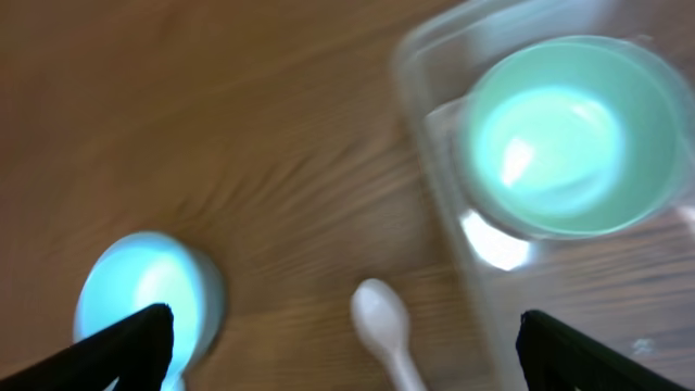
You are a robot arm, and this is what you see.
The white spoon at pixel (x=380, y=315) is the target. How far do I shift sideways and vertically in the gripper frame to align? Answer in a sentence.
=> It's 2.5 cm right and 12.6 cm down in the gripper's frame.
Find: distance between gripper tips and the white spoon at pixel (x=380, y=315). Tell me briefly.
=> The gap is 18.2 cm.
